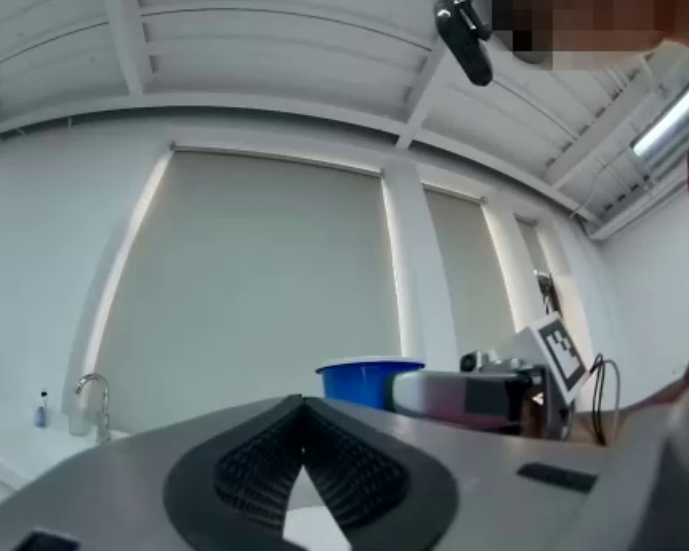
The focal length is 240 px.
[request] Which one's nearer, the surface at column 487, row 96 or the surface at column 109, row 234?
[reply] surface at column 109, row 234
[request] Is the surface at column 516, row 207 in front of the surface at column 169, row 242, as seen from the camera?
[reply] No
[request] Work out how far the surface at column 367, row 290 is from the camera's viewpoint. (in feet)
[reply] 4.4
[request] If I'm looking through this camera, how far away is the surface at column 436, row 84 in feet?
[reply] 4.2
